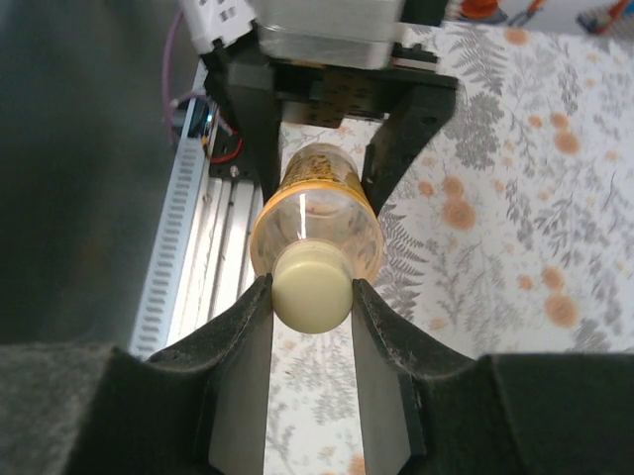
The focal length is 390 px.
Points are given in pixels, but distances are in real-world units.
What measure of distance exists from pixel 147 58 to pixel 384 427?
66.0 cm

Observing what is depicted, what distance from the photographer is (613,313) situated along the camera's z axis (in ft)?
1.599

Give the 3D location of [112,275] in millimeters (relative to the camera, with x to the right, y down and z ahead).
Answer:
(-249, 48, 466)

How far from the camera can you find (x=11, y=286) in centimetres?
45.3

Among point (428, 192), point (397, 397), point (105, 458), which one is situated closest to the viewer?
point (105, 458)

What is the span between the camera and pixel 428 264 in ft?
1.626

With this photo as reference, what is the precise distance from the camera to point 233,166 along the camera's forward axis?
1.689 feet

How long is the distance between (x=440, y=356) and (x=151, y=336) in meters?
0.436

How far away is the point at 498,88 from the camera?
24.10 inches

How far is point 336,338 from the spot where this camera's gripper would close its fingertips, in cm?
32.3

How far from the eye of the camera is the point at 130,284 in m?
0.464

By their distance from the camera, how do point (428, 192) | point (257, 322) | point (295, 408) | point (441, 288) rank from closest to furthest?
point (257, 322)
point (295, 408)
point (441, 288)
point (428, 192)

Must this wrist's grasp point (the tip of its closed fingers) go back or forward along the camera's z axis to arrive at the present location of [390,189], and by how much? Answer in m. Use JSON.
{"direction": "forward", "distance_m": 0.075}

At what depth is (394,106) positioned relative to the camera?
200mm

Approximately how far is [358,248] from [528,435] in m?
0.137

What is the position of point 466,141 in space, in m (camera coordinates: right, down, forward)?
(0.216, -0.140, 0.571)

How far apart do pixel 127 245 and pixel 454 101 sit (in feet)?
1.424

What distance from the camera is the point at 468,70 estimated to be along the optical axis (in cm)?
62.2

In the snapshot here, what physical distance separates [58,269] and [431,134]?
1.535ft

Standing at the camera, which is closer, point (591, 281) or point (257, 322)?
point (257, 322)

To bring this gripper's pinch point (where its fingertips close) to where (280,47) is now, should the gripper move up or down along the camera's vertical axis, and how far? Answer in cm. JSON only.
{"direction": "up", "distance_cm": 8.0}

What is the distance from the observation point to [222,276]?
0.474 metres

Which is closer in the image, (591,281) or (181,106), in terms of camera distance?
(591,281)

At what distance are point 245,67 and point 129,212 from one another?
393 millimetres

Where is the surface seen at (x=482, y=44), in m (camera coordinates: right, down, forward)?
(0.274, -0.321, 0.646)

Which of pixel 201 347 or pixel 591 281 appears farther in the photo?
pixel 591 281

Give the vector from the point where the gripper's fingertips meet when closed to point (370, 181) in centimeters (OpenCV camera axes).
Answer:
(3.3, -5.1, 8.2)
